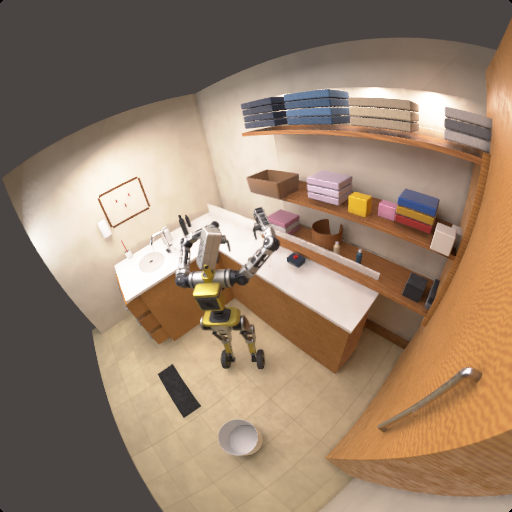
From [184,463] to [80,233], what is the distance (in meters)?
2.77

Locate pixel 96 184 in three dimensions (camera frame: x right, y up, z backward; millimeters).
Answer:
(-1906, 855, -2004)

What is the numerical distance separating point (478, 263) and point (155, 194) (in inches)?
121.81

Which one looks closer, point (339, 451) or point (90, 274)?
point (339, 451)

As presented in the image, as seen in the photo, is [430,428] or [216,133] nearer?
[430,428]

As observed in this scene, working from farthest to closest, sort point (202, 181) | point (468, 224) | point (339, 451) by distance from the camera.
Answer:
point (202, 181)
point (339, 451)
point (468, 224)

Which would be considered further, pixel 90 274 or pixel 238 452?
pixel 90 274

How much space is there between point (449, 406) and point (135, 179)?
308.6 cm

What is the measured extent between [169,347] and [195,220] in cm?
174.7

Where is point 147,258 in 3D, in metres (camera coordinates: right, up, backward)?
(-1.289, -0.030, -2.356)

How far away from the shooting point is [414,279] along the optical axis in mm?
1179

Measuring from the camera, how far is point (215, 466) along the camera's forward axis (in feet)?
4.05

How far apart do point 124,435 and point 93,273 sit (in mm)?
2054

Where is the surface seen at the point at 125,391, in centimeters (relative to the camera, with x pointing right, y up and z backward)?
(-154.3, -160.3, -188.6)

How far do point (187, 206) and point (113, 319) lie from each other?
208.1cm

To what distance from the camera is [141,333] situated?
2.60m

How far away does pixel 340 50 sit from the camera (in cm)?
92.5

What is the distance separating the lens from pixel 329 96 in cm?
91.3

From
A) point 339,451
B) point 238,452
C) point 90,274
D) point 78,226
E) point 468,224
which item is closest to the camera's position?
point 468,224

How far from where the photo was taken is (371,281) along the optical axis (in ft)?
4.63

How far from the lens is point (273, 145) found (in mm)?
1940

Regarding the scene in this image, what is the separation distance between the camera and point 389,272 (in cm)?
143.6

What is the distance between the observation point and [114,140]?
1939mm
